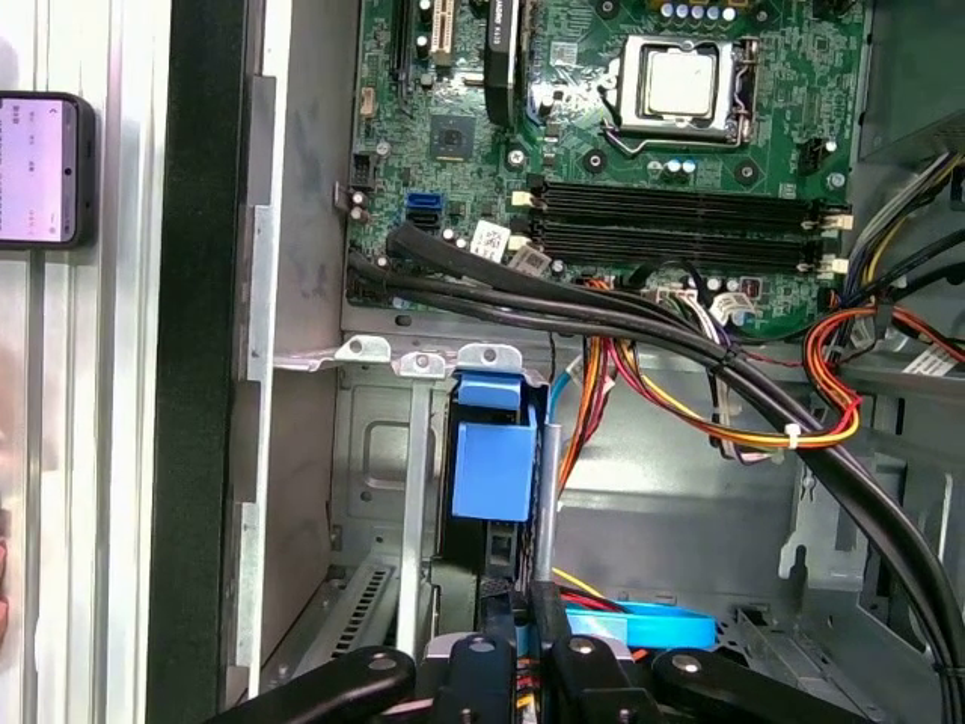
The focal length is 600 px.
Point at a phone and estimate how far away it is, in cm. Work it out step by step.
Location: (49, 131)
Edge pixels: (47, 92), (47, 248)
Size in the image = 248 - 92 = 156 px
Physical size ≈ 7.9 cm
Depth = focal length * physical size / size in the image = 600 * 7.9 / 156 = 30.4 cm
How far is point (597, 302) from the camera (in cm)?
23.4
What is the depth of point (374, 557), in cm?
32.0
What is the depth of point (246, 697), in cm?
16.0
